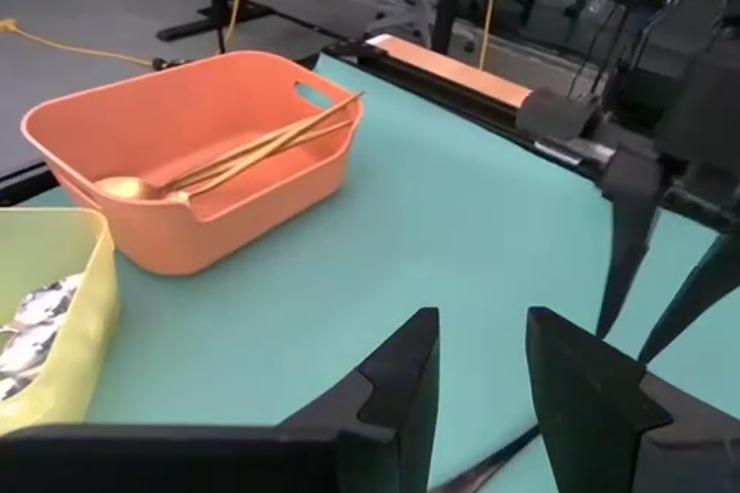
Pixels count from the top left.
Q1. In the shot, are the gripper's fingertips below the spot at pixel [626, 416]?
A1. nope

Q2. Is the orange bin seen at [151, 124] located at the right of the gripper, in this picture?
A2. nope

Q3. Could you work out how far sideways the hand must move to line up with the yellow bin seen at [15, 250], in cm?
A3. left 25.5 cm

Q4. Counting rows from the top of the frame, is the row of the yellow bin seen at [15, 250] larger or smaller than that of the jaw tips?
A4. smaller

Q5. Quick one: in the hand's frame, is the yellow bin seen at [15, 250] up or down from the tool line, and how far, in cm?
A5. down 4.7 cm

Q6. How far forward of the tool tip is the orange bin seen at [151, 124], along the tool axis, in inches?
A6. 11.8 in

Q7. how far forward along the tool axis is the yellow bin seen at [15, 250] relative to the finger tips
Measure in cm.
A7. 16.7 cm

